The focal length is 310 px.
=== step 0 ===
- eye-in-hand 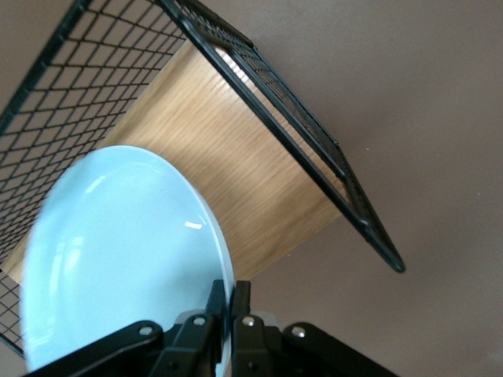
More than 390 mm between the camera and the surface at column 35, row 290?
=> no
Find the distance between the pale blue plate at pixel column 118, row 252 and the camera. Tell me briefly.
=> The camera is 207 mm from the pale blue plate at pixel column 118, row 252.
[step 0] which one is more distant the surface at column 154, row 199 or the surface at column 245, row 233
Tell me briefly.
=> The surface at column 245, row 233 sits farther back.
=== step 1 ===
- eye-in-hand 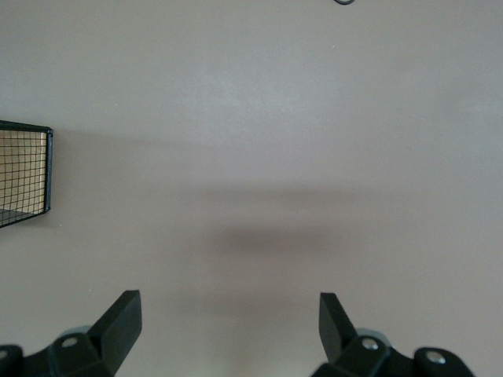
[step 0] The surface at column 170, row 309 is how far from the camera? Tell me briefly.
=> 188 mm, roughly.
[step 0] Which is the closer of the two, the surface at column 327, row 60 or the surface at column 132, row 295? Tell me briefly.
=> The surface at column 132, row 295 sits closer.
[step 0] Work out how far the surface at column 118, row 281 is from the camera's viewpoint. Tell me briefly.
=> That's 210 mm.
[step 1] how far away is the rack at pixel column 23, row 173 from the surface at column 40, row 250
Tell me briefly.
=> Roughly 156 mm in a straight line.
